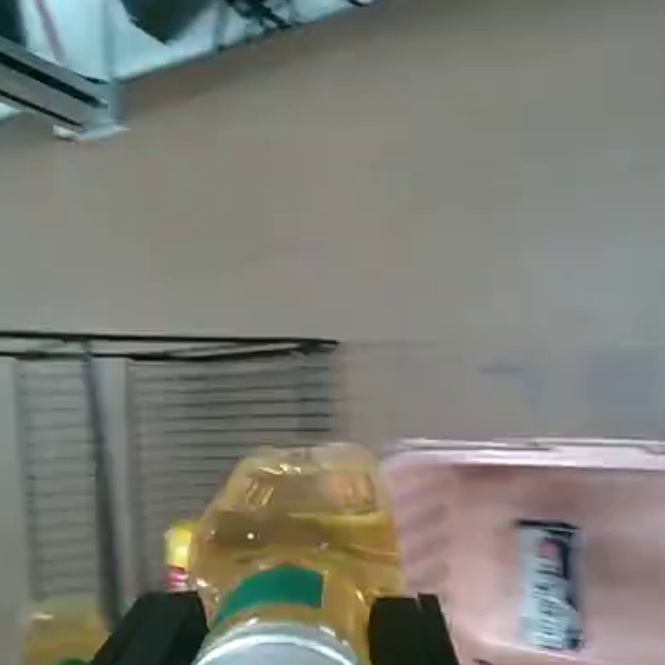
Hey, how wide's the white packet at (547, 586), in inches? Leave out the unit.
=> 1.5
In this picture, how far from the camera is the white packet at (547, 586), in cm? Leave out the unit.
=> 46.9
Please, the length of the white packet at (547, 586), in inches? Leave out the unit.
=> 3.5
